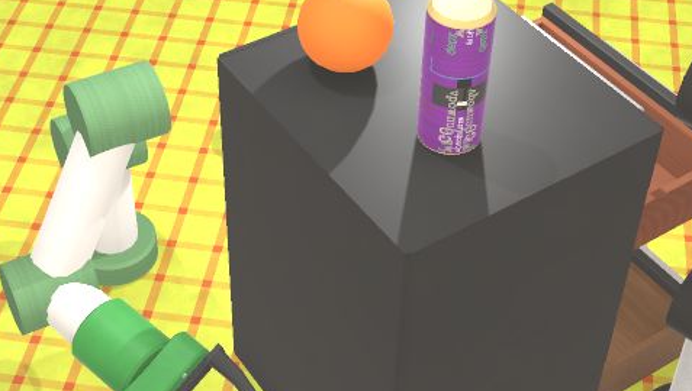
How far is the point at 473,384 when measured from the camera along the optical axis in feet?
3.722

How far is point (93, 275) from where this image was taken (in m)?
1.280

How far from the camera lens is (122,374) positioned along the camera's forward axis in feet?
4.003

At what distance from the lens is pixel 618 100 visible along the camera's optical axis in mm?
1083

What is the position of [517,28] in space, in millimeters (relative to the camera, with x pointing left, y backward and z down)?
(-156, -1155, -152)

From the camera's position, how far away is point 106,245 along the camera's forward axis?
1.443m

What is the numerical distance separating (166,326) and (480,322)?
47.1 centimetres

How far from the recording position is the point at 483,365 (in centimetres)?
112.4

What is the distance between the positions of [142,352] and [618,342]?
0.529 meters

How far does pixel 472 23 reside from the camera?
937 mm

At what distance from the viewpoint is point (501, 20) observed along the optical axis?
116.2 cm

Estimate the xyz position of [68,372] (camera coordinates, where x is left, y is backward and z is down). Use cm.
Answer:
(29.7, -137.4, 19.0)

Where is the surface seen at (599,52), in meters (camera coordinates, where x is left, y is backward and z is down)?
(-0.257, -1.284, -0.144)

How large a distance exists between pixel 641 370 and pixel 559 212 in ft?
1.285

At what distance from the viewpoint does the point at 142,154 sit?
4.472 feet
